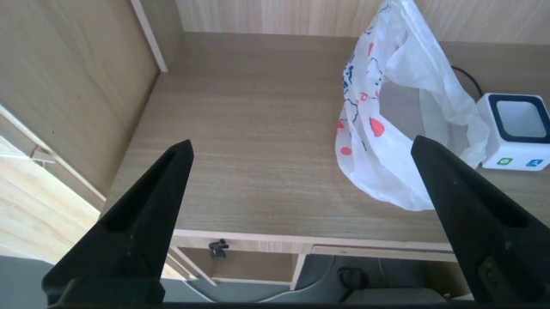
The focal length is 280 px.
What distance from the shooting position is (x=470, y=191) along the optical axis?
89 mm

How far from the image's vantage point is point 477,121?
427 mm

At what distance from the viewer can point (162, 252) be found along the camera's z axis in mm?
95

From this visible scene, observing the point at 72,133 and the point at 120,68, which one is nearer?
the point at 72,133

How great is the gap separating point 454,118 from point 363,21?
276 mm

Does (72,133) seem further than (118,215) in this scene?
Yes

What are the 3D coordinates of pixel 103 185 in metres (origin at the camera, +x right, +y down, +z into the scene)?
(-0.260, 0.039, 0.435)

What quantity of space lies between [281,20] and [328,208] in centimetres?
42.0

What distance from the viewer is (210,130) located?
477mm

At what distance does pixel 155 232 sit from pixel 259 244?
0.388 m

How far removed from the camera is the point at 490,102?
0.437 metres

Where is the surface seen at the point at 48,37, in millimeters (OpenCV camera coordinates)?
(-252, -138, 318)

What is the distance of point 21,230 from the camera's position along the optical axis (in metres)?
0.597

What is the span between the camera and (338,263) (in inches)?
40.12

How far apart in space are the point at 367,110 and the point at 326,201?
13.8 centimetres

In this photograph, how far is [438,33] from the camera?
2.021 ft

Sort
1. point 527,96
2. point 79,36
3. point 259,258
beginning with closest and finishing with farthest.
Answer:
point 79,36, point 527,96, point 259,258
